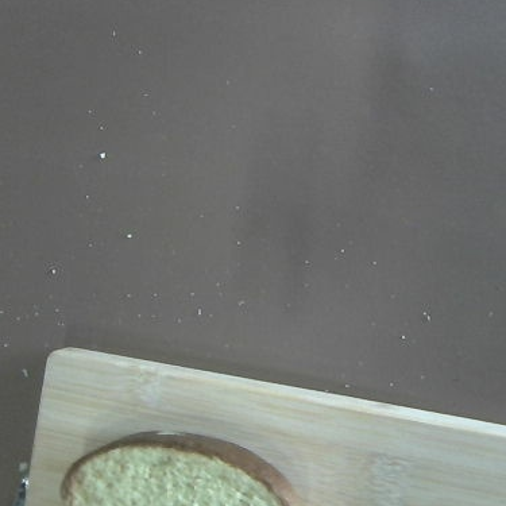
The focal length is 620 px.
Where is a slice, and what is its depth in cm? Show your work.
Position in the image: (146, 482)
Endpoints: (64, 481), (286, 481)
Span in the image = 286 - 64 = 222 px
Real span: about 9.5 cm
Distance from the camera = focal length * real span / span in the image = 620 * 9.5 / 222 = 26.5 cm
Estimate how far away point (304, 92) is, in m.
0.297
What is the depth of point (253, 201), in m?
0.298
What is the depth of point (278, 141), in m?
0.297
